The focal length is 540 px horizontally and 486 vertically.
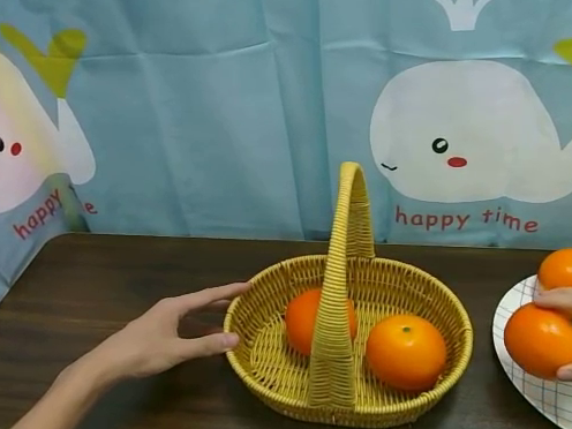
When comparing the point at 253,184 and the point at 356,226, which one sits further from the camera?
the point at 253,184

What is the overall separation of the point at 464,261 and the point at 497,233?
0.061 meters

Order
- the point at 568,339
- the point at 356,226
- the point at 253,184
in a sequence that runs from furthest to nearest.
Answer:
the point at 253,184, the point at 356,226, the point at 568,339

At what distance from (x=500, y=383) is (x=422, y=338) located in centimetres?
11.9

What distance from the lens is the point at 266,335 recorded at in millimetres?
613

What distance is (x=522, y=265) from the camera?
68.0cm

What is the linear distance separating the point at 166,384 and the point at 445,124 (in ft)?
1.416

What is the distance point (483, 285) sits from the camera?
662mm

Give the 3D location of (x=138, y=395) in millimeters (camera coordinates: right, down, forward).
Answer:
(-151, 207, 577)

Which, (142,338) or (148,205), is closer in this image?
(142,338)

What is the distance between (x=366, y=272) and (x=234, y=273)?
212 millimetres

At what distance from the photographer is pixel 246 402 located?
561 mm

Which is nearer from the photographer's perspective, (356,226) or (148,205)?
(356,226)

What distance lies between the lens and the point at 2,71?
0.653 metres

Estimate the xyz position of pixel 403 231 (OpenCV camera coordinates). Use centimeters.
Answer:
(15.7, 2.5, 71.0)

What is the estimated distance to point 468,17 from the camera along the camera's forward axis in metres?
0.489

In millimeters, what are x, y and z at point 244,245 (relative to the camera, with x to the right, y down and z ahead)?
(-60, 50, 799)

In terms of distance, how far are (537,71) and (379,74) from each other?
159 mm

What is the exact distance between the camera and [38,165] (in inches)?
28.94

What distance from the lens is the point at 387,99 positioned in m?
0.573

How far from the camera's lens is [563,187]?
0.613 metres

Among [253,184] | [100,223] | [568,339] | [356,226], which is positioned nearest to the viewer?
[568,339]

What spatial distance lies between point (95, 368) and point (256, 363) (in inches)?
7.03
